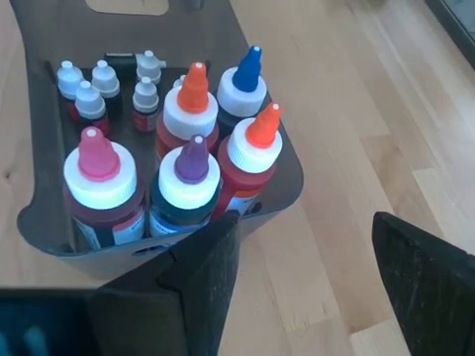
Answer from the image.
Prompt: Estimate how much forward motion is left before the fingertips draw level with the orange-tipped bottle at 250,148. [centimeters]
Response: Approximately 5.2 cm.

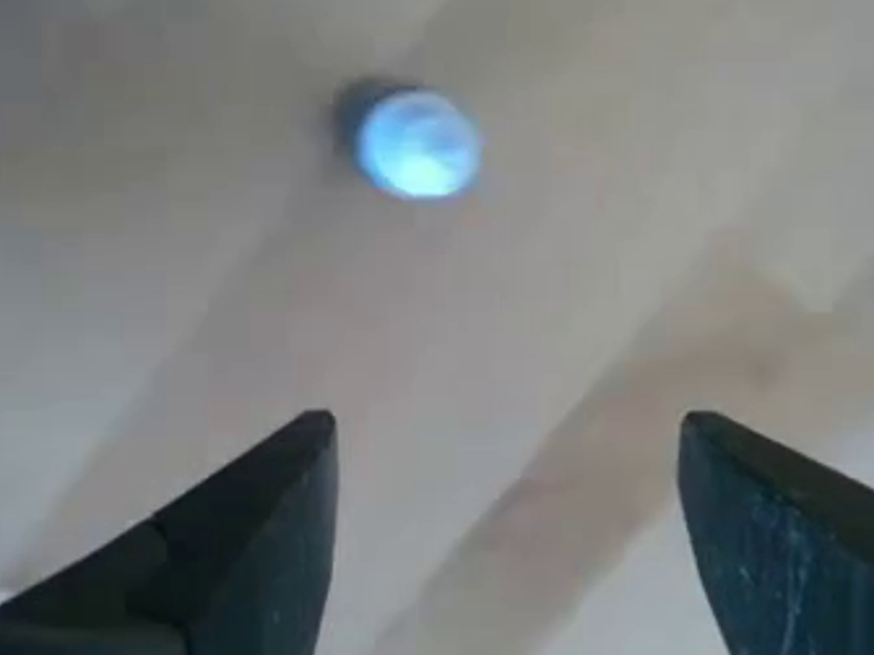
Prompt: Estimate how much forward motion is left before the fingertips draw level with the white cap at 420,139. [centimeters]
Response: Approximately 7.0 cm.

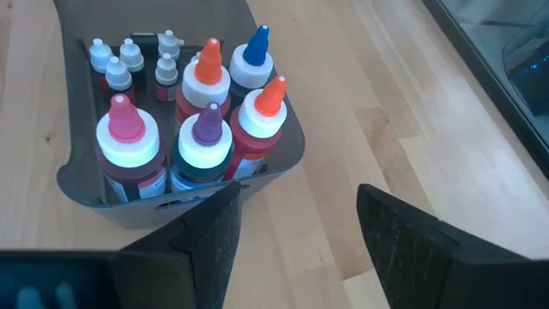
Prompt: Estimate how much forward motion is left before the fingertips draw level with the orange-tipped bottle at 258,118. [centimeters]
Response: Approximately 5.3 cm.

